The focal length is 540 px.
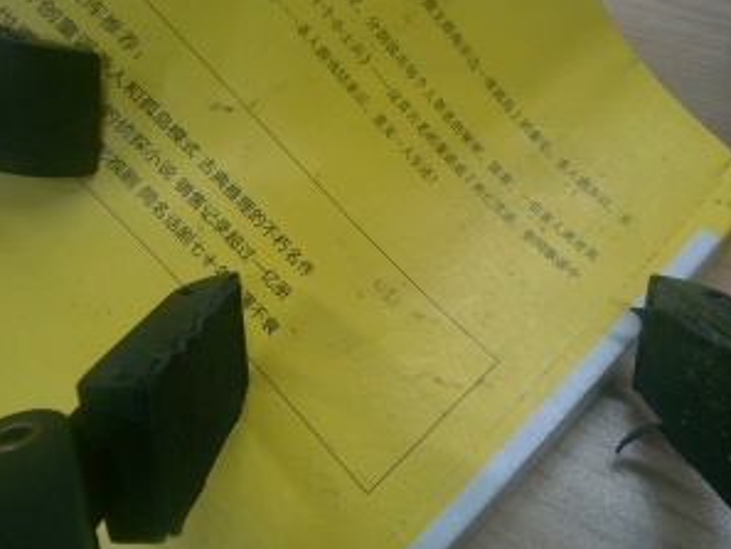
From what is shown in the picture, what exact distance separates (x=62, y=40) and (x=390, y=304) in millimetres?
81

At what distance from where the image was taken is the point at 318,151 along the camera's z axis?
0.12 m

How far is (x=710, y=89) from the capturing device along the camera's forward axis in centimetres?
14.0

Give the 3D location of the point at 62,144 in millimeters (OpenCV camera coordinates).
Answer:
(-57, -25, 104)

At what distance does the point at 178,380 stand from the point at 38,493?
1.9 centimetres

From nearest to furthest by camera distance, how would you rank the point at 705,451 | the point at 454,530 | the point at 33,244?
the point at 705,451 < the point at 454,530 < the point at 33,244

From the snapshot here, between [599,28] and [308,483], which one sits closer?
[308,483]

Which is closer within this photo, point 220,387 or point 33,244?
point 220,387

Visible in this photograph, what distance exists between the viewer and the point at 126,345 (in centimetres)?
6.9

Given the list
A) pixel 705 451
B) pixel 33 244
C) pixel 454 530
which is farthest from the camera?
pixel 33 244

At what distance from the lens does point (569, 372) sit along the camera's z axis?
0.10 m

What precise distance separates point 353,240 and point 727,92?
11.0cm

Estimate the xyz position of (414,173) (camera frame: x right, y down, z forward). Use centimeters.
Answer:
(1.2, -2.3, 12.4)

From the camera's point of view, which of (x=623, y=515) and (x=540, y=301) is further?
(x=540, y=301)

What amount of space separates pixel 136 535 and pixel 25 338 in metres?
0.07

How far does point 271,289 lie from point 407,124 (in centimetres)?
4.9

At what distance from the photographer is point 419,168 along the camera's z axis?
124 mm

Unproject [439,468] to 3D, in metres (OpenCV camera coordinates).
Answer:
(0.014, 0.036, 0.099)

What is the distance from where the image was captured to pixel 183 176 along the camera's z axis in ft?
0.38

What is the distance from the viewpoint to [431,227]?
0.12 metres

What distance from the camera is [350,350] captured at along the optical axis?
0.372 feet

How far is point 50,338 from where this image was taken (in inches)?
4.49
